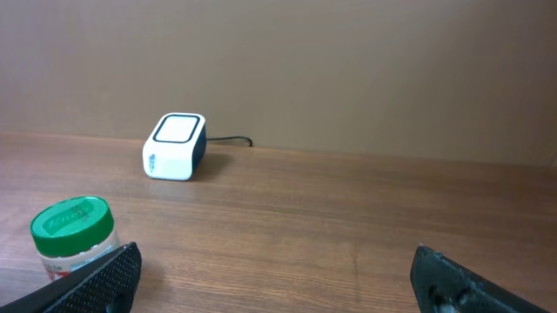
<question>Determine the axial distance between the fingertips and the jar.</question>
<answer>125 mm</answer>
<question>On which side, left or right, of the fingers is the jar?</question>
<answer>Left</answer>
